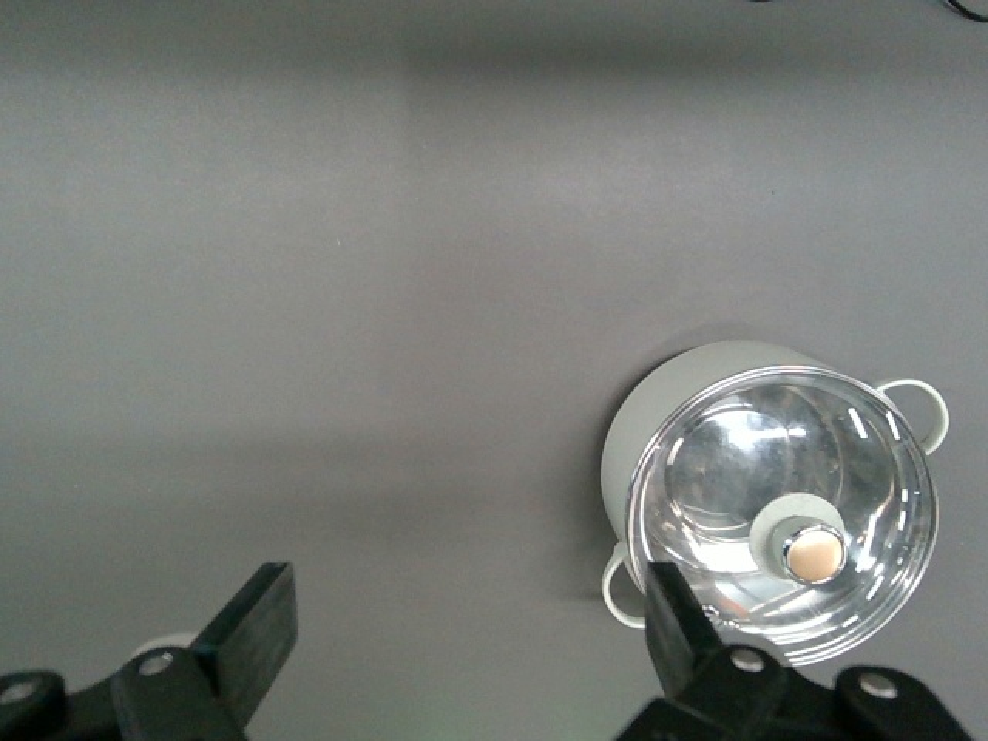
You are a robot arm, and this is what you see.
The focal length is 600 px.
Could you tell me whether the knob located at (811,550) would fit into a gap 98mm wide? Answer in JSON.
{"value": true}
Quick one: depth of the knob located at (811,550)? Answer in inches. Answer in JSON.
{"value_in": 16.1}
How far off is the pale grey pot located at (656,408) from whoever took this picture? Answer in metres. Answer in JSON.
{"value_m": 0.495}
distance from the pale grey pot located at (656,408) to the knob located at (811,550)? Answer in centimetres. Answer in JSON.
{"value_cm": 15.3}
